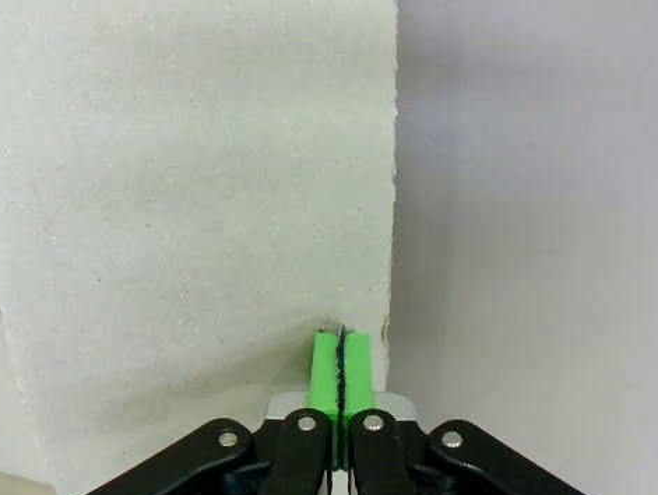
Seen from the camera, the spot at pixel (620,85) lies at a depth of 18.2 cm.
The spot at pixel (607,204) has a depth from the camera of 19.7 cm.
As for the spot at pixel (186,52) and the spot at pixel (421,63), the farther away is the spot at pixel (421,63).
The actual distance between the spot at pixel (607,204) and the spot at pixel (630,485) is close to 17.9 cm.
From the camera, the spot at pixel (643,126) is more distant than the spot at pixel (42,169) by 8.4 cm.
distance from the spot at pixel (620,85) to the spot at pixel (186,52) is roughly 17.5 cm
